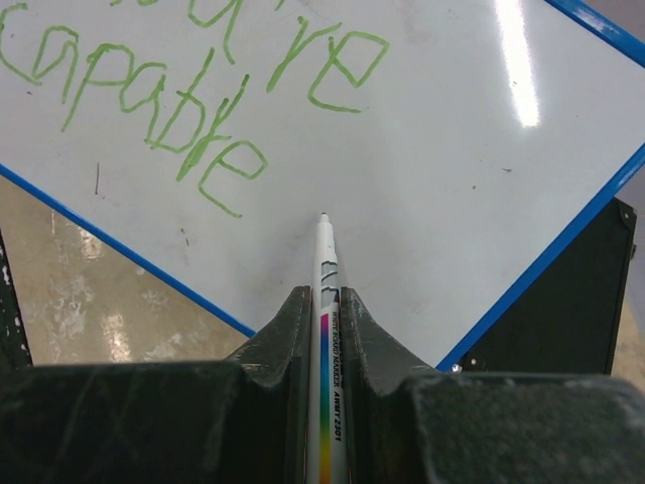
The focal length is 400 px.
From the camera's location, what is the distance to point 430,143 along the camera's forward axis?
0.17m

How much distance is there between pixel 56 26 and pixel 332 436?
0.718 feet

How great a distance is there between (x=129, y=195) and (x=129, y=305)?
0.22 meters

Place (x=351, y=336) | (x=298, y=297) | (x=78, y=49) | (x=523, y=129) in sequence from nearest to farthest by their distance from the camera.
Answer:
(x=351, y=336) < (x=298, y=297) < (x=523, y=129) < (x=78, y=49)

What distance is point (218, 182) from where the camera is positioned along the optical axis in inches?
7.62

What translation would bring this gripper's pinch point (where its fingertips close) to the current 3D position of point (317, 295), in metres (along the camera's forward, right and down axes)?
(-0.016, -0.003, -0.002)

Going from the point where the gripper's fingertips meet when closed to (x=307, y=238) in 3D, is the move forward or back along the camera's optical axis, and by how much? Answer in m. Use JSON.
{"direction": "forward", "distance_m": 0.044}

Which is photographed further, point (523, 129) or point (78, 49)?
point (78, 49)

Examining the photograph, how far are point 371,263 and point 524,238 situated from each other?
0.229 feet

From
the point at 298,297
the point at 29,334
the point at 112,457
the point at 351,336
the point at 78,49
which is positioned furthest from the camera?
the point at 29,334

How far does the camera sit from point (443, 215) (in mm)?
180

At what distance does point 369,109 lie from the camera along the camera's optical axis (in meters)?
0.17

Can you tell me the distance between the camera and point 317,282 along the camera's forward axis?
0.455 ft

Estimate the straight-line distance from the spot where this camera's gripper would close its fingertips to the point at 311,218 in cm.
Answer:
5.2

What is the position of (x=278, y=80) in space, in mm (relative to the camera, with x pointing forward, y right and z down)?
(171, -22, -73)

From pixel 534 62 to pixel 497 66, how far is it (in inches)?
0.53

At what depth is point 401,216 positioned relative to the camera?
0.597 ft

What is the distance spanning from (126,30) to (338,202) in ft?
0.41

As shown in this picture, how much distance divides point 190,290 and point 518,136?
0.590 feet

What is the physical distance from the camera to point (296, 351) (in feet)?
0.28

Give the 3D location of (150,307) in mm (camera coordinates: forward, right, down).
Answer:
(391, -178, 58)

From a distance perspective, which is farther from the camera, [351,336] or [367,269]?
[367,269]

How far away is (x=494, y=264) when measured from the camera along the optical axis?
0.606 ft

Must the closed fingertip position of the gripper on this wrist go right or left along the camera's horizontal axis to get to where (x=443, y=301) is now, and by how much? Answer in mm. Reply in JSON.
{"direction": "right", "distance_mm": 58}

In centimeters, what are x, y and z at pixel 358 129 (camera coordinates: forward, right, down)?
(17.1, 1.2, -5.1)

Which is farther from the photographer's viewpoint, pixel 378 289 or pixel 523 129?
pixel 378 289

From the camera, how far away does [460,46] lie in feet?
0.50
